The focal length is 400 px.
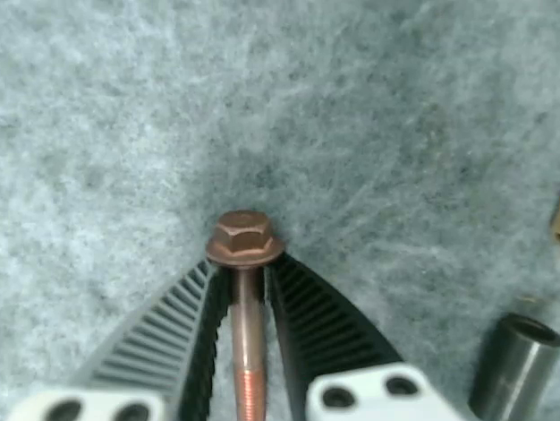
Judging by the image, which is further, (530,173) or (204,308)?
(530,173)

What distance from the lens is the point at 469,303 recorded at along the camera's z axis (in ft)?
0.433

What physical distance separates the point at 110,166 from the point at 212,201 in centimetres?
3.1

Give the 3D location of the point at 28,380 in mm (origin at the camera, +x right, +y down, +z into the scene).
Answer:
(-85, 57, 136)

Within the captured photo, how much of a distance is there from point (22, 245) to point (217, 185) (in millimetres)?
63

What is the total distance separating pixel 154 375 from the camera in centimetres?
8.0

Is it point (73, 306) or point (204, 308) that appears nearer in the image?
point (204, 308)

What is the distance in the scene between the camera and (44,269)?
0.127m

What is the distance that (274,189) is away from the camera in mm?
122

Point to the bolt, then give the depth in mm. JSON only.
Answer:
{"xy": [245, 240], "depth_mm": 111}

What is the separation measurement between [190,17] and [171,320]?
8.0 centimetres

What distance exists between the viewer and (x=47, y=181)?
120 millimetres

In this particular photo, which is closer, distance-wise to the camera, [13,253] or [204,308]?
[204,308]

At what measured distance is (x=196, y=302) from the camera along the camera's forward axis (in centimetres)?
10.0

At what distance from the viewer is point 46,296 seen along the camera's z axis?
129 mm

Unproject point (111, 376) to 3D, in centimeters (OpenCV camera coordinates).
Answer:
(-3.3, 3.3, 7.9)

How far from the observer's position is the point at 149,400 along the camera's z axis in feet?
0.230

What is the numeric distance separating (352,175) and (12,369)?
0.129 meters
